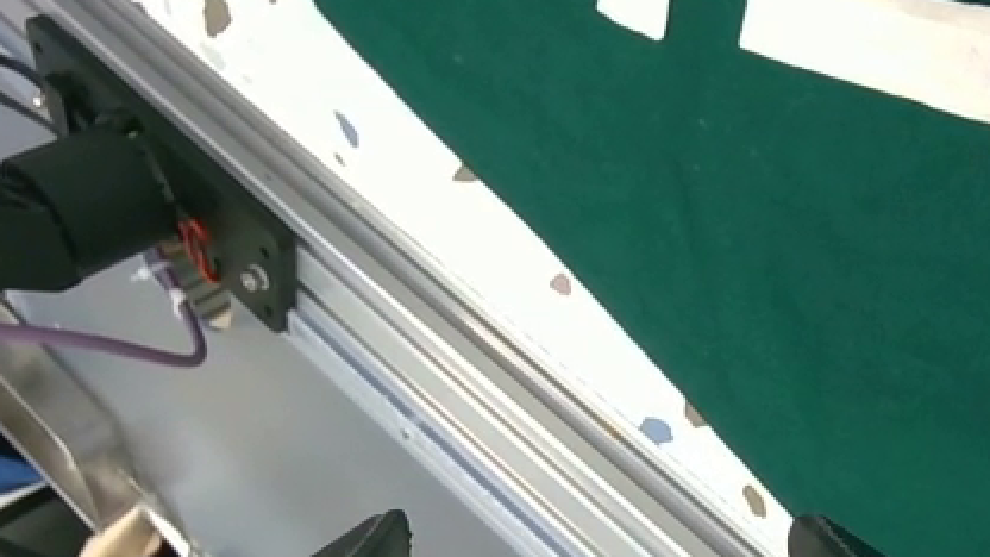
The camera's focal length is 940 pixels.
depth from camera for the cloth near column 969, row 308
Answer:
~22.5 centimeters
Does the ray from the fingers go within 4 centimeters of the cloth near column 969, row 308? Return a boolean.
Answer:
False
